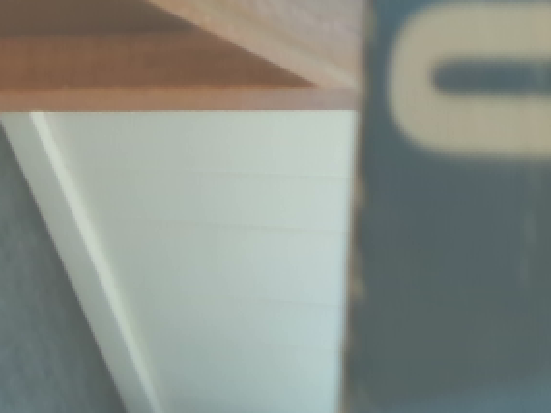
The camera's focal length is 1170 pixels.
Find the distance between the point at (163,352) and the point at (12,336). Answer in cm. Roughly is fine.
About 30 cm.
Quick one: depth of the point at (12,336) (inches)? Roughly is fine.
About 71 in.
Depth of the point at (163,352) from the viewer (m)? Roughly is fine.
About 2.01 m.
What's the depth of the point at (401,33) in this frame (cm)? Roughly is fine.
About 8 cm.
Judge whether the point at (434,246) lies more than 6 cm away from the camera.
Yes.
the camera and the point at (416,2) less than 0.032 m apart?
No.
